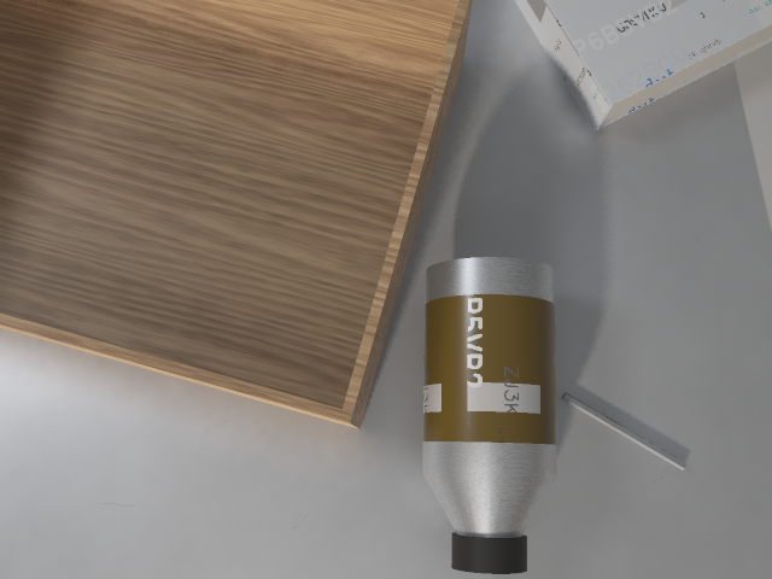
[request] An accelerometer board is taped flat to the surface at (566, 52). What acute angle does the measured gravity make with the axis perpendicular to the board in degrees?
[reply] 90
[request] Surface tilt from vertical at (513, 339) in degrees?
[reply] 76
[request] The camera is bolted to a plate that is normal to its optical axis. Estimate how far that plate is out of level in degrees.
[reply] 11
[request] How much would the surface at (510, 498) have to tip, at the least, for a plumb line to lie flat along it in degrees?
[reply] 56
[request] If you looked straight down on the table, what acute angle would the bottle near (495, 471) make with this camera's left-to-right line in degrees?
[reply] 89
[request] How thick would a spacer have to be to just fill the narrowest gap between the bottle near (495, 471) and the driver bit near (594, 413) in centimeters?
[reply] 1.5
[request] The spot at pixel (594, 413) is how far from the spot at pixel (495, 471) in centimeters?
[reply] 7.5
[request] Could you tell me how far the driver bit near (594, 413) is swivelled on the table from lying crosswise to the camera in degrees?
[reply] 31
